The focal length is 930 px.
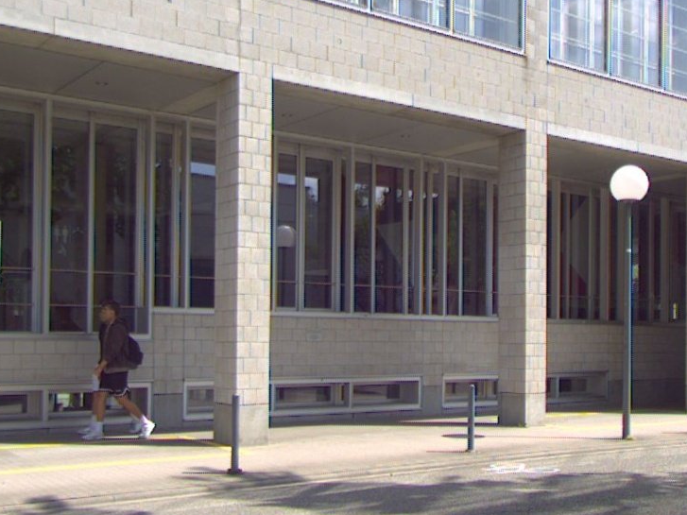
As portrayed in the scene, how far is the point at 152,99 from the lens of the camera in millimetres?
14482

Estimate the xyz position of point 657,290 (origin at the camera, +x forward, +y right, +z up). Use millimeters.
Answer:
(21943, 7447, -763)

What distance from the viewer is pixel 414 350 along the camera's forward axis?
17302 millimetres

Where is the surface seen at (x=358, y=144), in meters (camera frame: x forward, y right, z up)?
(17.25, 0.29, 1.99)

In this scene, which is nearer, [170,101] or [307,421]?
[307,421]

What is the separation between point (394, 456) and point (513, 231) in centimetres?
598

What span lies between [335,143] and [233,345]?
5892 mm

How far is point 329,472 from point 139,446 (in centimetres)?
243

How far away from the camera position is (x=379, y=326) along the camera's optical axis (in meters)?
16.9

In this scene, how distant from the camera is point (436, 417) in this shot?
14483mm

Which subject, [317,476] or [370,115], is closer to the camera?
[317,476]

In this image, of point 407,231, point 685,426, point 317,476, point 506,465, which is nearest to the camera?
point 317,476

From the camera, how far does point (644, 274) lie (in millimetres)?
22199

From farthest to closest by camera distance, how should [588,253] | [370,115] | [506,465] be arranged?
[588,253], [370,115], [506,465]

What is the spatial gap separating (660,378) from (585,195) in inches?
182

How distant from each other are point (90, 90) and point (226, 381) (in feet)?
15.8

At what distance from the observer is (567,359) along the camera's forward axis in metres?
19.7

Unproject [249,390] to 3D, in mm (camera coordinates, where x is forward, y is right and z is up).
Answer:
(12238, -1233, -1699)

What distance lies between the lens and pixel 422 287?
18.1 meters

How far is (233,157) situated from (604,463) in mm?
5948

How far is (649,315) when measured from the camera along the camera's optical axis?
21490mm

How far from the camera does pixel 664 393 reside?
20662mm

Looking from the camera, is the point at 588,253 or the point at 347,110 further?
the point at 588,253
